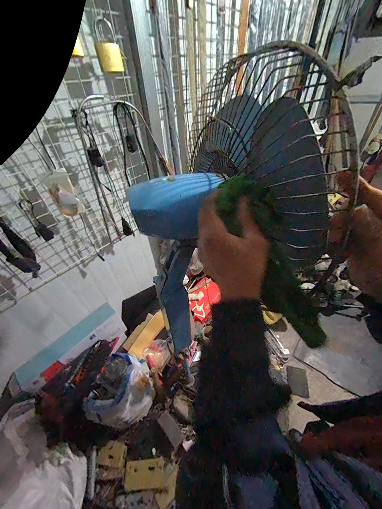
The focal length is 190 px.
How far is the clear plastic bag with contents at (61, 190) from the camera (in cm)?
62.9
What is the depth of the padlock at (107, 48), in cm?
54.9
